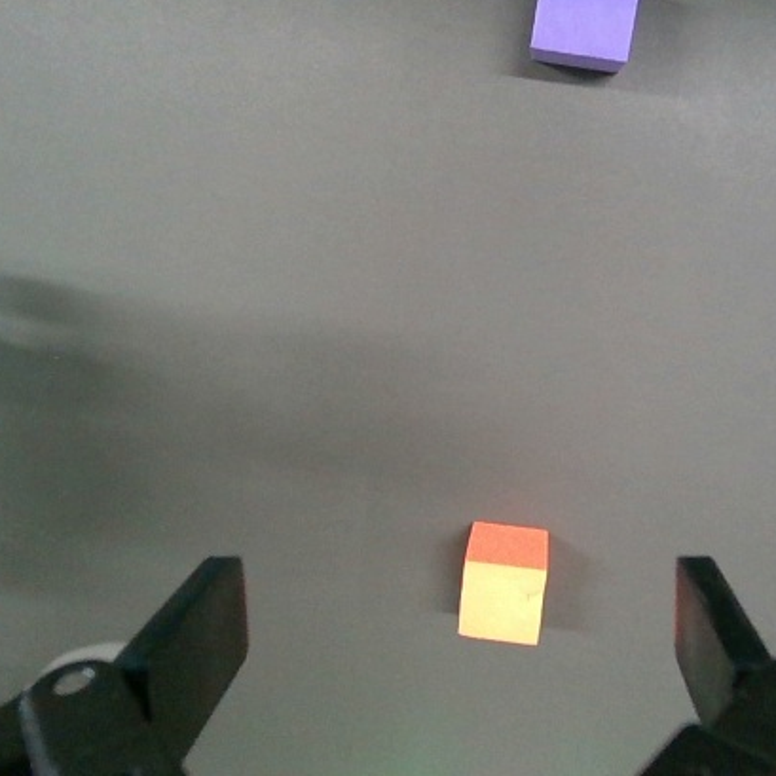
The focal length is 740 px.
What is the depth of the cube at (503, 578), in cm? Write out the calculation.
Actual size ~ 8.3 cm
Opposite edges: (497, 639), (510, 526)
Apparent size = sqrt((510 - 497)**2 + (639 - 526)**2) = 114 px
Distance = focal length * actual size / apparent size = 740 * 8.3 / 114 = 53.9 cm
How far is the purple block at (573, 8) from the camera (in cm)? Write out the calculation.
Actual size ~ 6.2 cm
Opposite edges: (536, 3), (634, 17)
Apparent size = sqrt((634 - 536)**2 + (17 - 3)**2) = 99 px
Distance = focal length * actual size / apparent size = 740 * 6.2 / 99 = 46.3 cm
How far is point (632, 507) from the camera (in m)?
0.576
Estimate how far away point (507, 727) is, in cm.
62.5
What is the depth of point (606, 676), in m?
0.609
